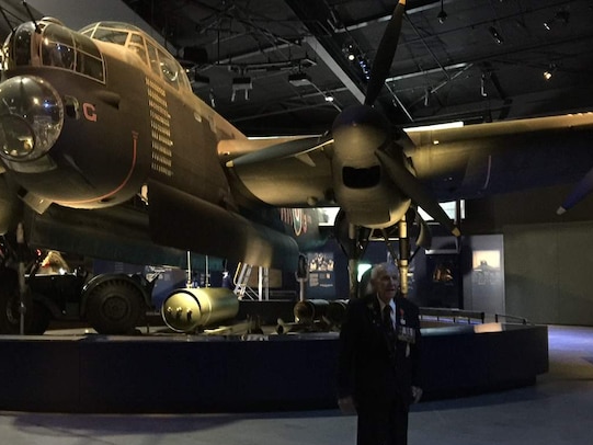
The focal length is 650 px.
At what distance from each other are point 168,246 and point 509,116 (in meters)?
22.3

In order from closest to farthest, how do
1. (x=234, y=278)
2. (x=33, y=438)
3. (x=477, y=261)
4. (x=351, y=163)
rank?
(x=33, y=438), (x=351, y=163), (x=234, y=278), (x=477, y=261)

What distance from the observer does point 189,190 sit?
1028 cm

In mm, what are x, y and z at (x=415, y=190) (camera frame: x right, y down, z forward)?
(1618, -450, 9175)

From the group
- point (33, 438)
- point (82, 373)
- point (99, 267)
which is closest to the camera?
point (33, 438)

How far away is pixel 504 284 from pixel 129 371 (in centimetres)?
2190

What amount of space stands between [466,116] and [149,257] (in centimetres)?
2106

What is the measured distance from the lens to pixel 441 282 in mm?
28433

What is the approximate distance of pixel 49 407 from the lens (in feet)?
25.8

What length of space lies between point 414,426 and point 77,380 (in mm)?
4018

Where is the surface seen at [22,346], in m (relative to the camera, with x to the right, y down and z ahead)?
(-3.37, 1.54, 7.83)

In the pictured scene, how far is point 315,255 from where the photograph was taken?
2959 centimetres

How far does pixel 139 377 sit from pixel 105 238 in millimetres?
2915

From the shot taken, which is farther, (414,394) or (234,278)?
(234,278)

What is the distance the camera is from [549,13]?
65.2 feet

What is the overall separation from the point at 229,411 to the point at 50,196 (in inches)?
140

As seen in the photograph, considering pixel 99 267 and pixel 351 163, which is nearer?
pixel 351 163

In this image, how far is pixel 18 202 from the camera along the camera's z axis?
10.4 meters

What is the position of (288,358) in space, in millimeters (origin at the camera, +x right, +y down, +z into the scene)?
(-109, 1701, 8303)

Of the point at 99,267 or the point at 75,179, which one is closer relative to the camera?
the point at 75,179

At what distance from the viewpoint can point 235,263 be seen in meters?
13.5

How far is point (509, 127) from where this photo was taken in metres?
10.7

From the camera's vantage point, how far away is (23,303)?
1007cm
